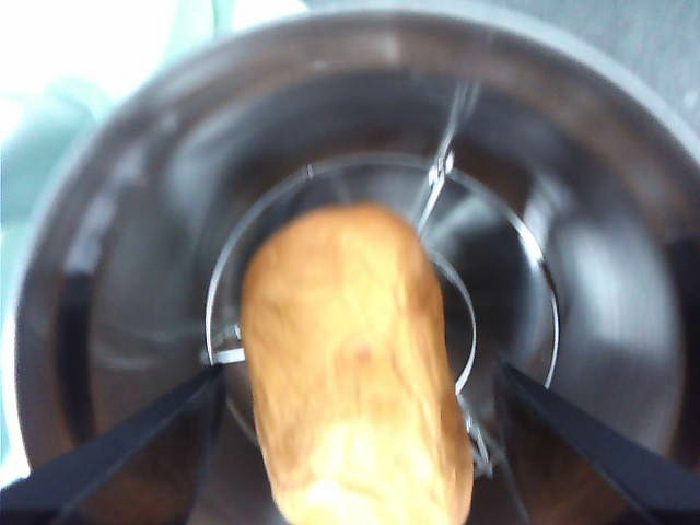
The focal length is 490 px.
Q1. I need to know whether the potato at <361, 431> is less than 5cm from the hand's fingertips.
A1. yes

